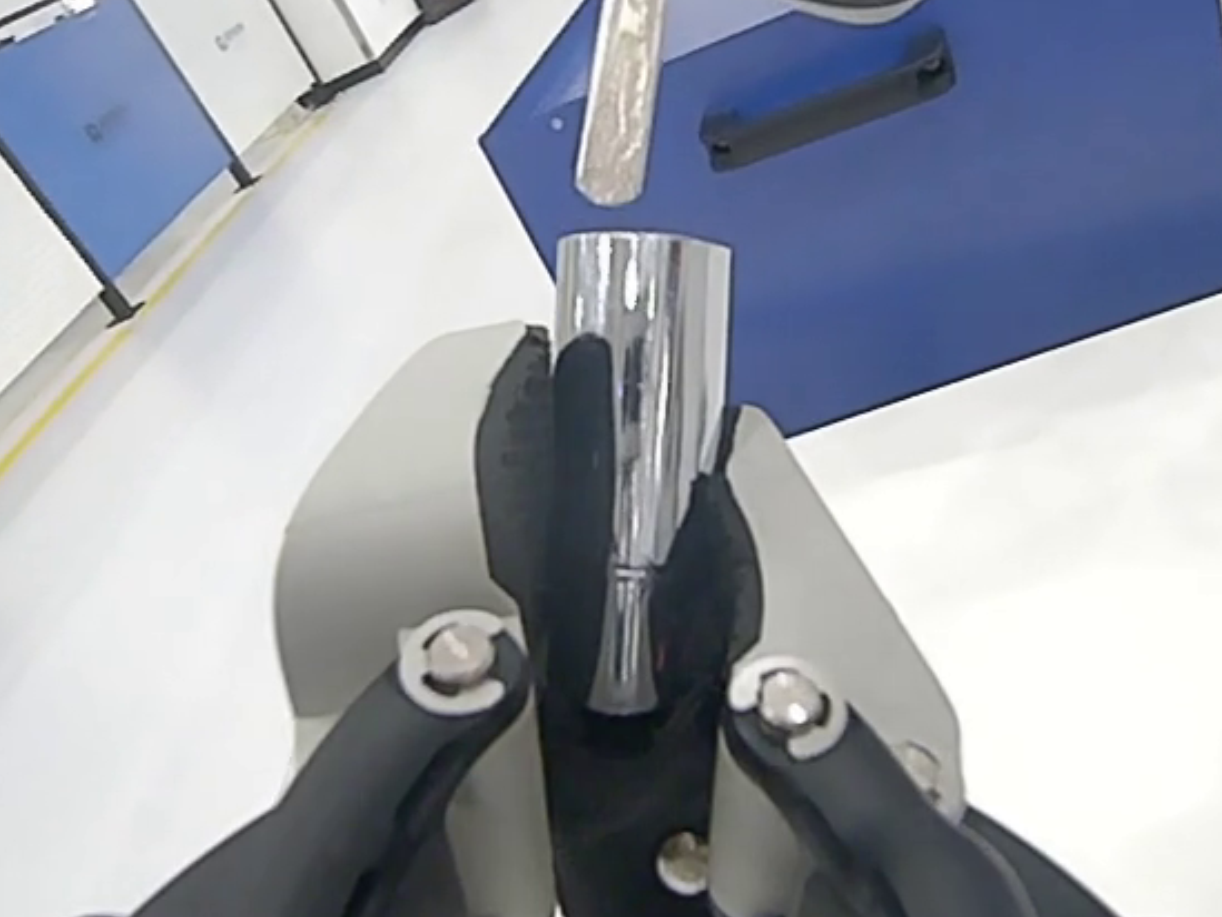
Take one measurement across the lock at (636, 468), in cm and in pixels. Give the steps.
Actual size ≈ 5.2 cm
Edge pixels: (628, 716), (644, 233)
Size in pixels = √((644 − 628)² + (716 − 233)²) = 483 px
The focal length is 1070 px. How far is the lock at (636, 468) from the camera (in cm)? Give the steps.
Depth = focal length × actual size / size in pixels = 1070 × 5.2 / 483 = 11.5 cm
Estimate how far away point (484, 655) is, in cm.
8.4
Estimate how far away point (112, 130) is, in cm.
454.8
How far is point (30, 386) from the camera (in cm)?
391.9
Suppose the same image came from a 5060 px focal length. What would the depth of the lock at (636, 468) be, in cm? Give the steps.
Depth = focal length × actual size / size in pixels = 5060 × 5.2 / 483 = 54.5 cm
